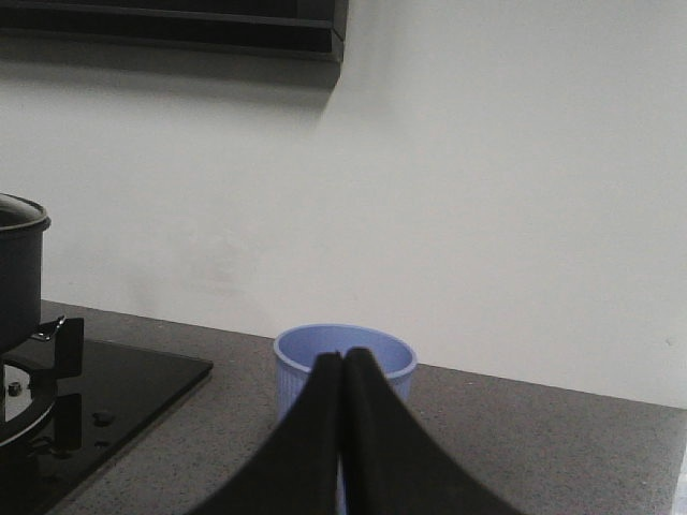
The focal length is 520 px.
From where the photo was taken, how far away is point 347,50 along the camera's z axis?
0.538m

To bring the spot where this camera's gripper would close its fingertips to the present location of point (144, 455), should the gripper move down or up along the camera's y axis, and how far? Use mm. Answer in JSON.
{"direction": "down", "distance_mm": 110}

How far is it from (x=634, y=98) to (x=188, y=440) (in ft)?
1.585

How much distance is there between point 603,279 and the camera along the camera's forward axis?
0.522 meters

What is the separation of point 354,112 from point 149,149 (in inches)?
9.37

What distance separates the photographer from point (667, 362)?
52.4 centimetres

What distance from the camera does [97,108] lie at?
0.602 metres

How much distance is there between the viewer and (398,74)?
0.531 metres

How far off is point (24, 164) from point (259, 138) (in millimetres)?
295

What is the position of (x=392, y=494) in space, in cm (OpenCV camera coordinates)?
(0.5, 3.0, 6.3)

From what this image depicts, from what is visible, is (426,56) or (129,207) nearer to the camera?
(426,56)

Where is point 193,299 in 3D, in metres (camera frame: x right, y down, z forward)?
(-0.180, 0.062, 0.615)

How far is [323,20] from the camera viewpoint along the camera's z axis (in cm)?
47.3

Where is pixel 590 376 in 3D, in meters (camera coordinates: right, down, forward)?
(0.248, 0.132, 0.541)

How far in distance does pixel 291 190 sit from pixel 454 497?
523 millimetres

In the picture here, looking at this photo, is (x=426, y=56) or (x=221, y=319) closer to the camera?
(x=426, y=56)

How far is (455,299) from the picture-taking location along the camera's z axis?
556 millimetres

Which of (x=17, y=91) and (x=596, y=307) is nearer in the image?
(x=596, y=307)

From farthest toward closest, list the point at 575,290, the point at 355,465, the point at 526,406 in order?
the point at 575,290, the point at 526,406, the point at 355,465

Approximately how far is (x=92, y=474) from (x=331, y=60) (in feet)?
1.282

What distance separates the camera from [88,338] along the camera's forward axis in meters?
0.544

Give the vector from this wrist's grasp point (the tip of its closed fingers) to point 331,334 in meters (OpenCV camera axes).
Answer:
(-0.012, 0.026, 0.229)

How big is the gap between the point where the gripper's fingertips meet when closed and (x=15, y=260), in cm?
31.2

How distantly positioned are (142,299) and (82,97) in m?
0.242

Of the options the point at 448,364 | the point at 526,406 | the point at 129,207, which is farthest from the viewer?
the point at 129,207

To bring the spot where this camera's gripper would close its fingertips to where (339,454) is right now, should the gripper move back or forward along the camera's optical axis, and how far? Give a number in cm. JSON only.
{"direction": "back", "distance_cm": 3.0}

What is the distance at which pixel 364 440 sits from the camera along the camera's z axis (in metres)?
0.078
